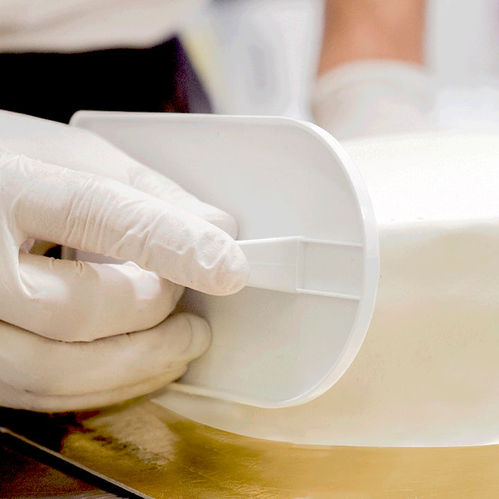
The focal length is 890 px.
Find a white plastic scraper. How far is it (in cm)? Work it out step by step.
Location: (277, 244)
Edge pixels: (219, 116), (323, 392)
Span in the image = sqrt((323 - 219)^2 + (392 - 116)^2) = 295 px
Real span ≈ 8.7 cm
Depth = focal length * real span / span in the image = 890 * 8.7 / 295 = 26.2 cm
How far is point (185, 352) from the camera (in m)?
0.28
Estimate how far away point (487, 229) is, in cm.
26.3
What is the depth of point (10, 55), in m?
0.36
